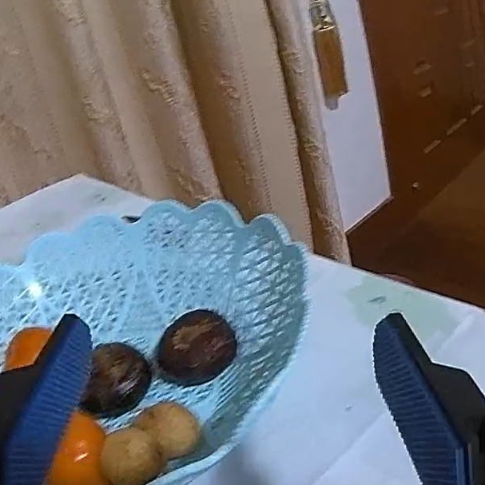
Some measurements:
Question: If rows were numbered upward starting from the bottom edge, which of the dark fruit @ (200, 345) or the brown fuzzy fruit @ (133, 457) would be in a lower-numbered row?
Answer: the brown fuzzy fruit

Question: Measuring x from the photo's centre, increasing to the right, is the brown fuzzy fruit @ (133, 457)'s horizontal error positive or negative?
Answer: negative

